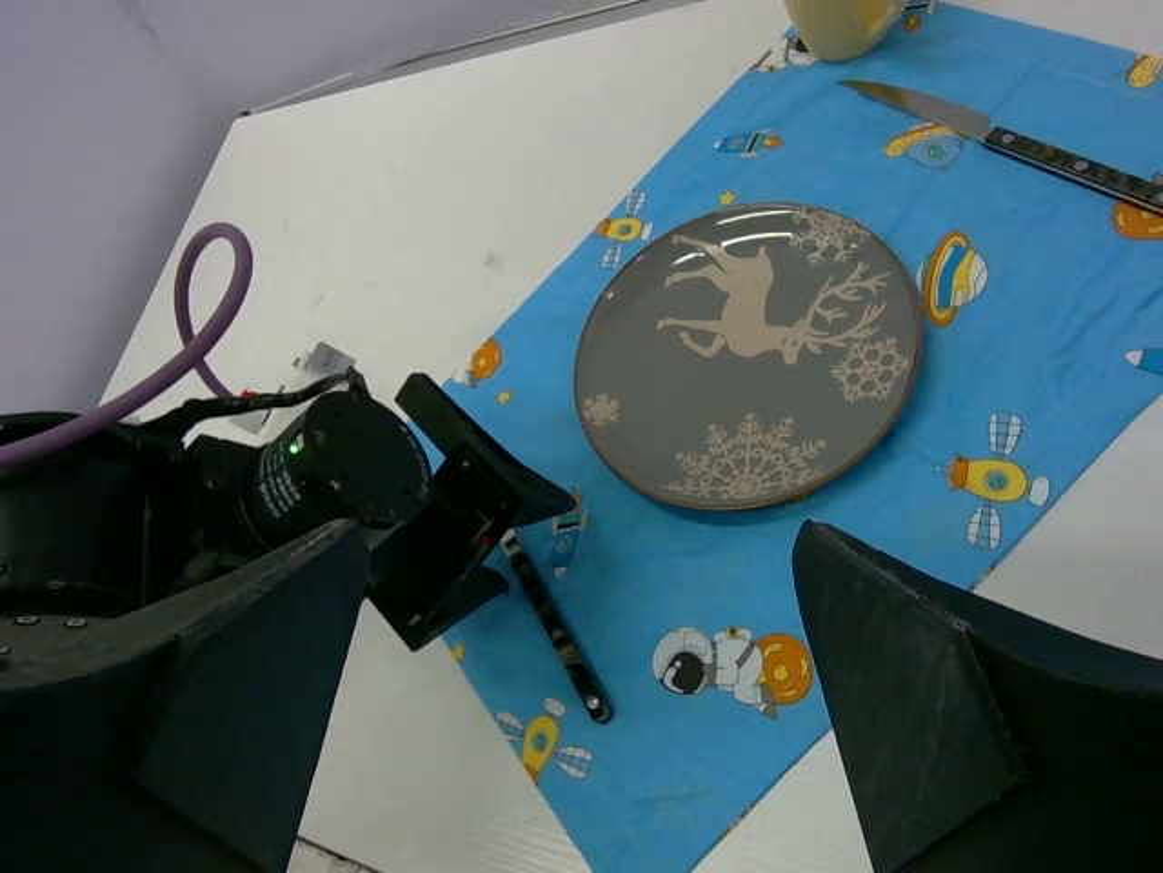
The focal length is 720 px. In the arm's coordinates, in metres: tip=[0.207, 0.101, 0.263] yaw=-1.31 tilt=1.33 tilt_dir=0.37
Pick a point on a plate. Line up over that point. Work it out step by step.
Plate: at (749, 353)
Going straight down, the gripper lands at: (799, 676)
Offset right in the image ≈ -0.004 m
Offset up in the image ≈ 0.190 m
Image right, in the arm's axes = (cos(yaw), sin(yaw)) = (cos(-1.31), sin(-1.31)) = (0.258, -0.966)
Image up, in the arm's axes = (-sin(yaw), cos(yaw)) = (0.966, 0.258)
Move = offset right · image right + offset up · image up = -0.004 · (0.258, -0.966) + 0.190 · (0.966, 0.258) = (0.183, 0.053) m
Goal = tip + move = (0.207, 0.101) + (0.183, 0.053) = (0.390, 0.154) m
Length of the move = √(0.183² + 0.053²) = 0.191 m
Lined up already (within 0.02 m)? 0.191 ≥ 0.02, so no
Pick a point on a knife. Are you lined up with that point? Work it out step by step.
Knife: at (1016, 140)
Going straight down, the gripper lands at: (799, 676)
Offset right in the image ≈ 0.170 m
Offset up in the image ≈ 0.298 m
Image right, in the arm's axes = (cos(yaw), sin(yaw)) = (cos(-1.31), sin(-1.31)) = (0.258, -0.966)
Image up, in the arm's axes = (-sin(yaw), cos(yaw)) = (0.966, 0.258)
Move = offset right · image right + offset up · image up = 0.170 · (0.258, -0.966) + 0.298 · (0.966, 0.258) = (0.332, -0.087) m
Goal = tip + move = (0.207, 0.101) + (0.332, -0.087) = (0.539, 0.014) m
Length of the move = √(0.332² + (-0.087)²) = 0.343 m
Lined up (within 0.02 m)? 0.343 ≥ 0.02, so no
